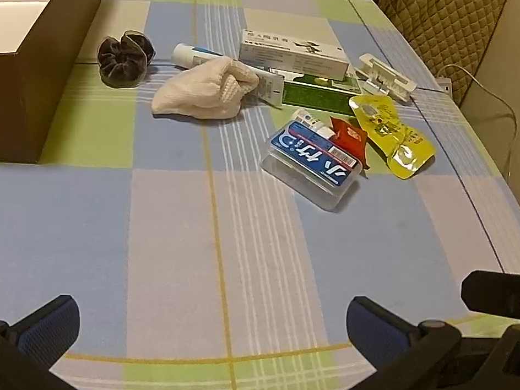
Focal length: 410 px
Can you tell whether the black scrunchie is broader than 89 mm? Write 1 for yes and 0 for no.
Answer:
0
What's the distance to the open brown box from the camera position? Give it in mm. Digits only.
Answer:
259
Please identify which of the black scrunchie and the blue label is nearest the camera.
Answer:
blue label
